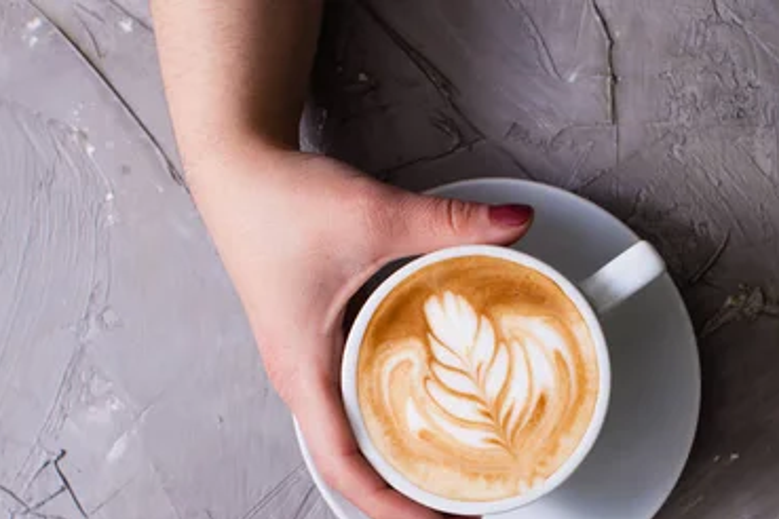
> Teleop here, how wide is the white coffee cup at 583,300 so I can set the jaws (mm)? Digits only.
87
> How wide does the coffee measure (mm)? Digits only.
84
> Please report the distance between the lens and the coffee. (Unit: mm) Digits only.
499
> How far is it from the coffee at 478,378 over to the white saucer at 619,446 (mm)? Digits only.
75
